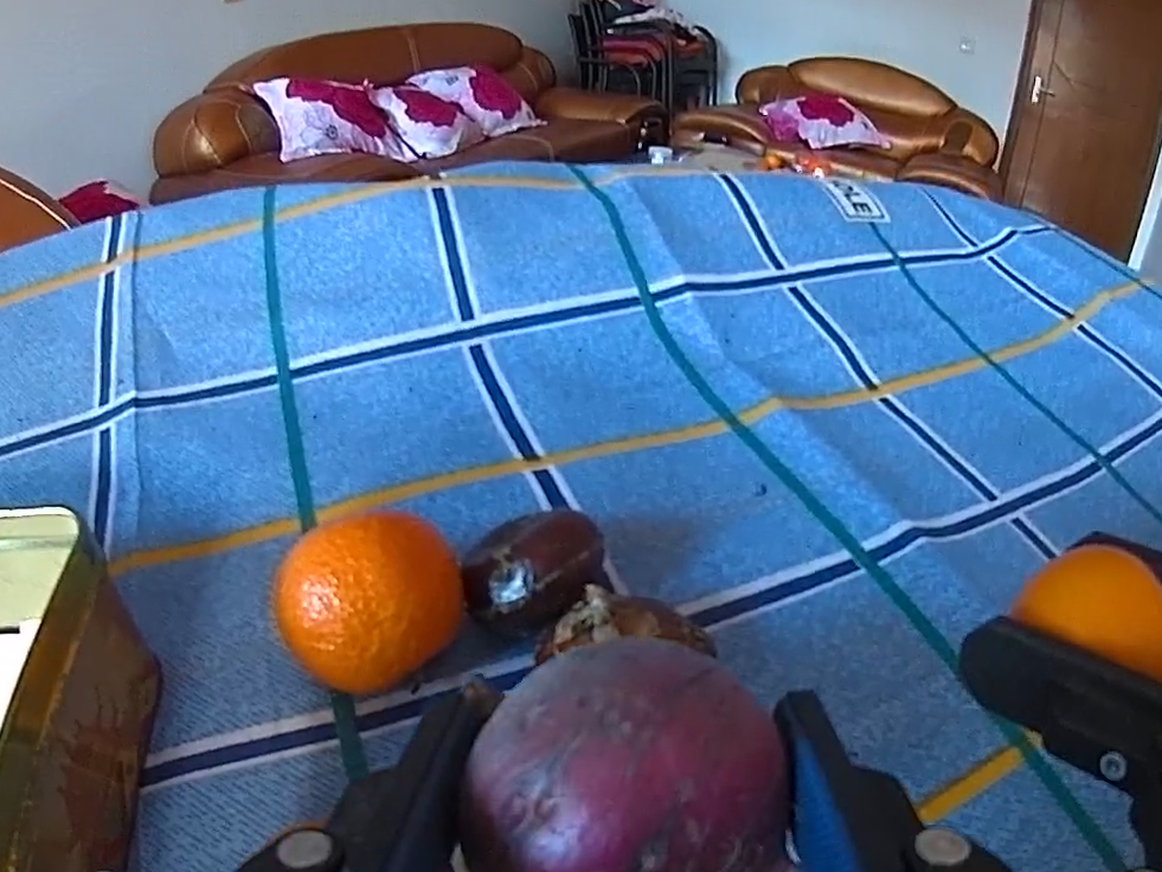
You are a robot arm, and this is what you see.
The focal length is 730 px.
Does the part of the gold tin located at (55,814) fall inside the left half of the frame?
1) yes 2) no
Answer: 1
If the image is split into two equal columns numbered 0 and 1 from the left, which holds the blue checked cloth located at (832,414), column 1 or column 0?
1) column 1 2) column 0
Answer: 1
